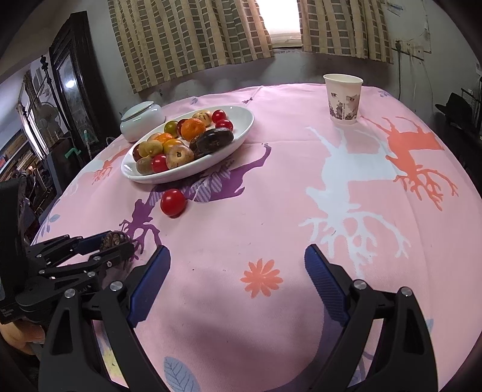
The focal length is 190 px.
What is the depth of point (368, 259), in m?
0.118
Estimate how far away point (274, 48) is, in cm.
71.6
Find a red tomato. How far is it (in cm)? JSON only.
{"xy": [173, 200], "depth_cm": 19.8}
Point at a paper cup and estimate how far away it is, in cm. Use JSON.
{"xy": [343, 89], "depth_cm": 22.3}
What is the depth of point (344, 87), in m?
0.221
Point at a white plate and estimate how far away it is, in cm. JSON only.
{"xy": [240, 116], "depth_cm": 33.1}
